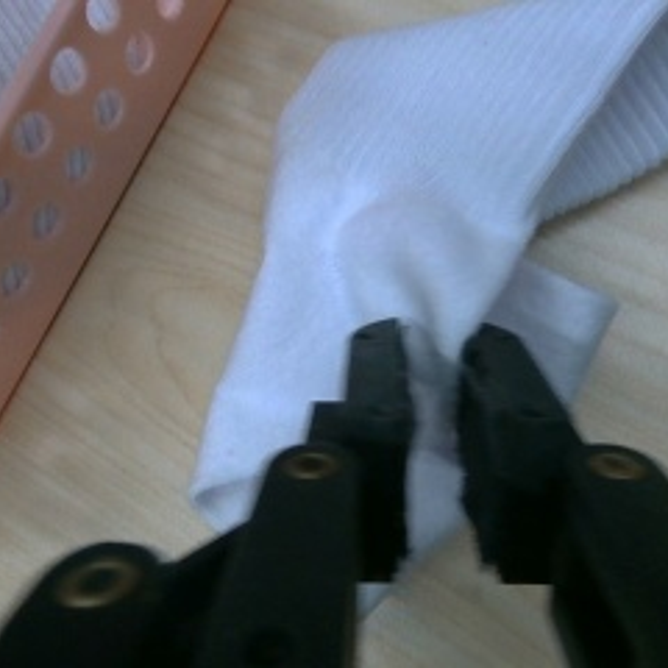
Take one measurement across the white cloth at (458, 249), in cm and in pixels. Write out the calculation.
Real size: about 8.2 cm
Endpoints: (280, 134), (598, 340)
Size in the image = sqrt((598 - 280)^2 + (340 - 134)^2) = 379 px
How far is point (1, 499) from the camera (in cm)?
15.4
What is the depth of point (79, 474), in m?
0.152
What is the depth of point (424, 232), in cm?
10.9
